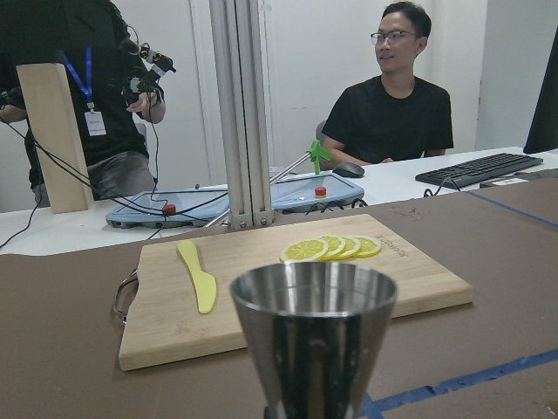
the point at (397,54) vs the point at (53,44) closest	The point at (53,44)
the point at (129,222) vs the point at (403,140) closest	The point at (129,222)
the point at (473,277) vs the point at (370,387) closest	The point at (370,387)
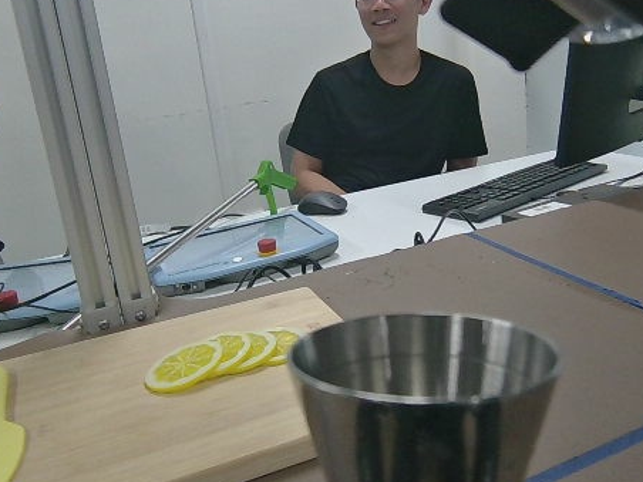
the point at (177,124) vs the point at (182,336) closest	The point at (182,336)
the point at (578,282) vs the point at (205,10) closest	The point at (578,282)
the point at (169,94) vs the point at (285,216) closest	The point at (285,216)
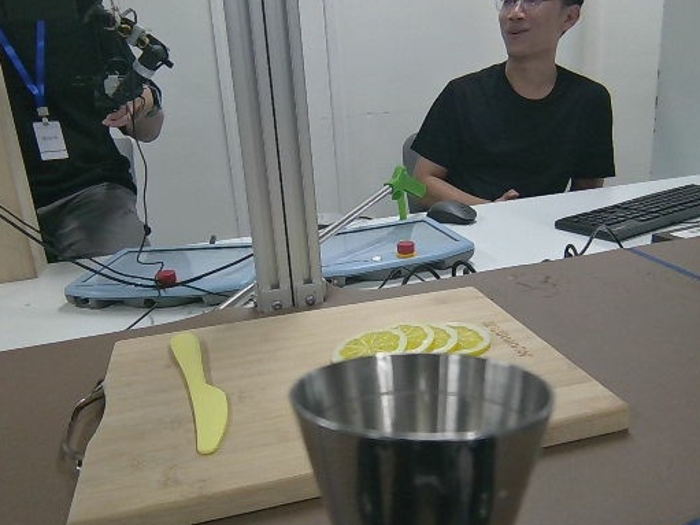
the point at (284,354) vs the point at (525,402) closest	The point at (525,402)
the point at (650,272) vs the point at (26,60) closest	The point at (650,272)
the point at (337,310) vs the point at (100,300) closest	The point at (337,310)
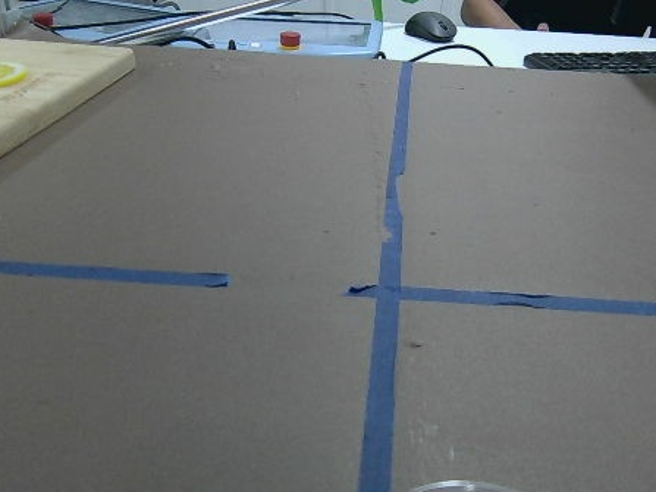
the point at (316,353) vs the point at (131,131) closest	The point at (316,353)
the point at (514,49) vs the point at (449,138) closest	The point at (449,138)
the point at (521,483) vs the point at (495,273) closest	The point at (521,483)
